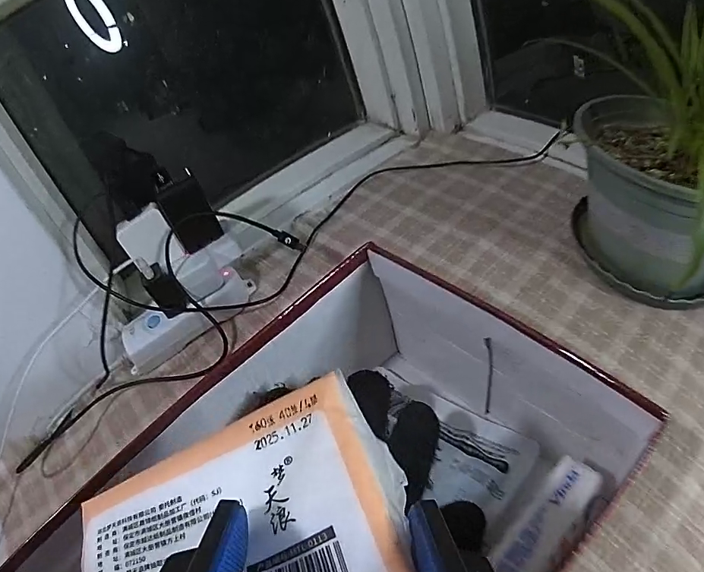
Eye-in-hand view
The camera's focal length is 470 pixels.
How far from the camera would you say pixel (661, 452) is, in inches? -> Looking through the camera, pixel (661, 452) is about 9.3 inches away.
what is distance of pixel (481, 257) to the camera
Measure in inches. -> From the lens, pixel (481, 257) is about 15.6 inches away.
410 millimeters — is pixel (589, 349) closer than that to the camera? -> Yes
